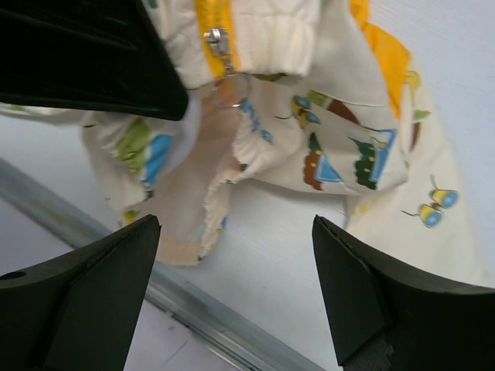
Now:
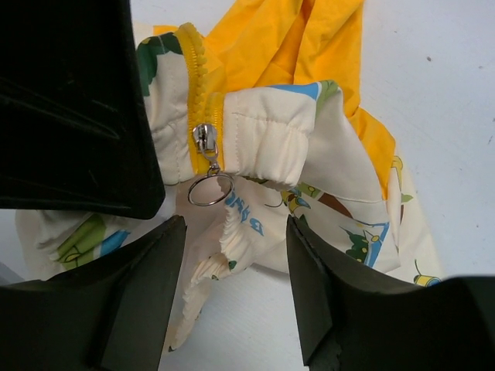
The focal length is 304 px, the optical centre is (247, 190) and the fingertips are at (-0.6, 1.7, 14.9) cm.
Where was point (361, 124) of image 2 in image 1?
[373, 41]
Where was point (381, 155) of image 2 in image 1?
[393, 72]
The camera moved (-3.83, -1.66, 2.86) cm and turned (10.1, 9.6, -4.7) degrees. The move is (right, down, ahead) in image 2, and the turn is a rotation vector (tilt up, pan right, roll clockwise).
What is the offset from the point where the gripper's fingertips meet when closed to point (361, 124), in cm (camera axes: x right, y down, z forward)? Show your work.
Match in image 1: (373, 41)
Lens distortion: small
Without the rotation = (373, 41) rotated by (-10.1, -9.6, 4.7) degrees = (319, 116)
Shift in x = 319 - 361 = -42 px
Pixels from centre = 319 - 247 = 72 px
Depth = (focal length × move right - pixels from centre × move ahead) / shift = (304 × (-3.83) - 72 × 2.86) / (-42) = (-1164.32 - 205.92) / (-42) = -1370.24 / (-42) = 32.6 cm
Right of the camera = (x - centre x) × depth / focal length = (361 - 247) × 32.6 / 304 = 12.2 cm
Down from the camera = (y - centre y) × depth / focal length = (124 - 190) × 32.6 / 304 = -7.1 cm
From the fingertips = (right, down, depth) - fingertips = (12.2, -7.1, 32.6) - (-0.6, 1.7, 14.9) = (12.8, -8.8, 17.7) cm
Is that point where the fingertips would close? no
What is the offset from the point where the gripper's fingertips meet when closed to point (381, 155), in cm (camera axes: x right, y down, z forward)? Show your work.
Match in image 1: (393, 72)
Lens distortion: small
Without the rotation = (393, 72) rotated by (-10.1, -9.6, 4.7) degrees = (335, 144)
Shift in x = 335 - 381 = -46 px
Pixels from centre = 335 - 247 = 88 px
Depth = (focal length × move right - pixels from centre × move ahead) / shift = (304 × (-3.83) - 88 × 2.86) / (-46) = (-1164.32 - 251.68) / (-46) = -1416 / (-46) = 30.8 cm
Right of the camera = (x - centre x) × depth / focal length = (381 - 247) × 30.8 / 304 = 13.6 cm
Down from the camera = (y - centre y) × depth / focal length = (155 - 190) × 30.8 / 304 = -3.5 cm
From the fingertips = (right, down, depth) - fingertips = (13.6, -3.5, 30.8) - (-0.6, 1.7, 14.9) = (14.2, -5.2, 15.9) cm
Is that point where the fingertips would close? no
